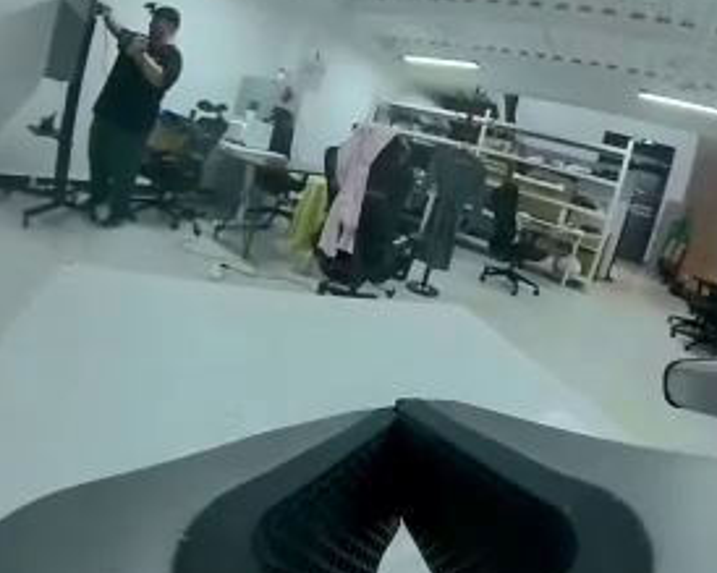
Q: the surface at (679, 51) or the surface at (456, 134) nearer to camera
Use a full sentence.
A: The nearer to the camera, of the surface at (679, 51) and the surface at (456, 134), is the surface at (679, 51).
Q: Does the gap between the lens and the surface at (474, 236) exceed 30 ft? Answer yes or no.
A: No
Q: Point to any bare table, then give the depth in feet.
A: (134, 362), 1.5 ft
